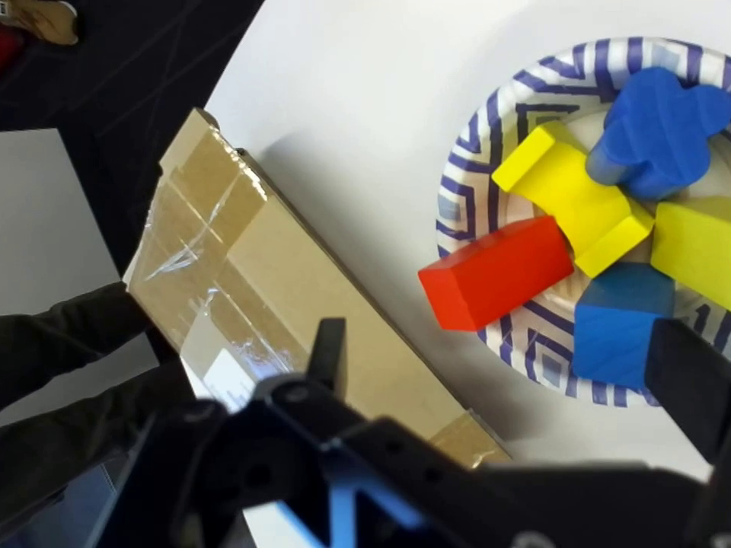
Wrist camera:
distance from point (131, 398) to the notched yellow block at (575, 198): 1172 mm.
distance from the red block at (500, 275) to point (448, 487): 156 mm.
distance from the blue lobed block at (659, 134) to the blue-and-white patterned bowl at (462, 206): 85 mm.
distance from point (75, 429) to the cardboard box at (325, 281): 996 mm.
